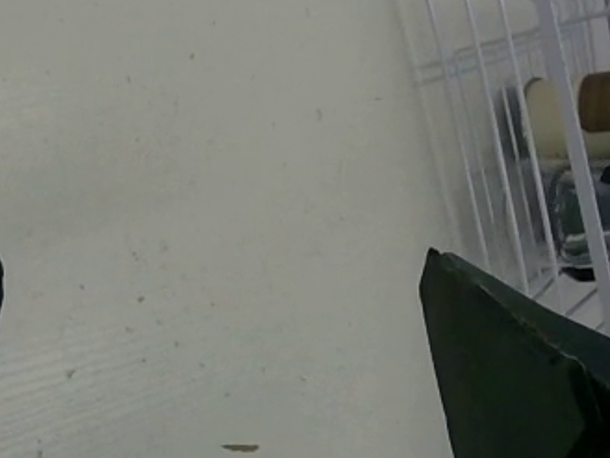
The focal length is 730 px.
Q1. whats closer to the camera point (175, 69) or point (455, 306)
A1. point (455, 306)

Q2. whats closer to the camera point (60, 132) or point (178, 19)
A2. point (60, 132)

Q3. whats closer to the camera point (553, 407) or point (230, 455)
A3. point (553, 407)

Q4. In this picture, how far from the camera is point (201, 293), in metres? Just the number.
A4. 0.388

